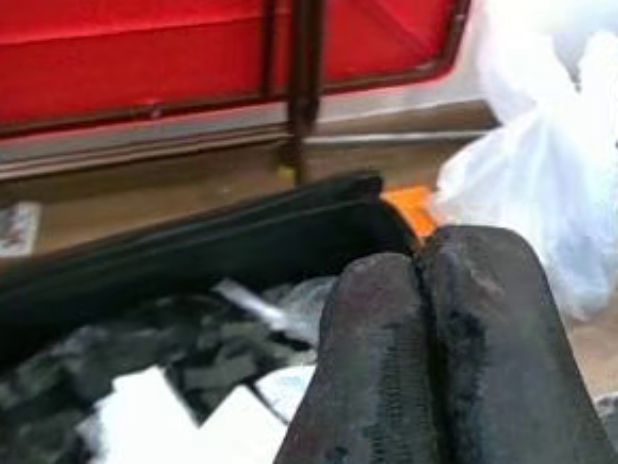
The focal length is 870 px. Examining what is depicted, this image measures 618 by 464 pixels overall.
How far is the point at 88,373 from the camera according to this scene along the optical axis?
0.813 metres

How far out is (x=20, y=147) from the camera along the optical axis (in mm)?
1042

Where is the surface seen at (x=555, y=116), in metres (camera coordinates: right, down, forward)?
(0.313, -0.147, 1.076)

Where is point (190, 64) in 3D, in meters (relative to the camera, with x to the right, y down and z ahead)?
(-0.137, -0.195, 1.011)

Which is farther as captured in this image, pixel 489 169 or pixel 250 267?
pixel 489 169

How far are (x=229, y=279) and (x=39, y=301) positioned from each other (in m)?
0.177

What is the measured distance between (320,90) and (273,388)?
0.361m

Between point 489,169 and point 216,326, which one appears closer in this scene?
point 216,326

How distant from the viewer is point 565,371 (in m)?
0.074

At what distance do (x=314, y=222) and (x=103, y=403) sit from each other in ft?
0.826

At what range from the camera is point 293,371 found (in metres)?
0.810

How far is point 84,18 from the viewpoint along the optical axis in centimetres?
92.4

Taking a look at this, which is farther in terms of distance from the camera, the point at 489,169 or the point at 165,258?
the point at 489,169

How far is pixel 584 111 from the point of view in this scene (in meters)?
1.068

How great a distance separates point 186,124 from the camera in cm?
108.9

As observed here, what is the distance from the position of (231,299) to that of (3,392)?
21.7 cm

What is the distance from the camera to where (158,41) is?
0.974 metres

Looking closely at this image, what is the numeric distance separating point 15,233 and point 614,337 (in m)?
0.778

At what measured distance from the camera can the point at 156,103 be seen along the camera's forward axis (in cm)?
103.8

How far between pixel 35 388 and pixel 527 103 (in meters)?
0.676

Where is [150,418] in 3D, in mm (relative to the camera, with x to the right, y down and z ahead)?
(-139, 163, 809)
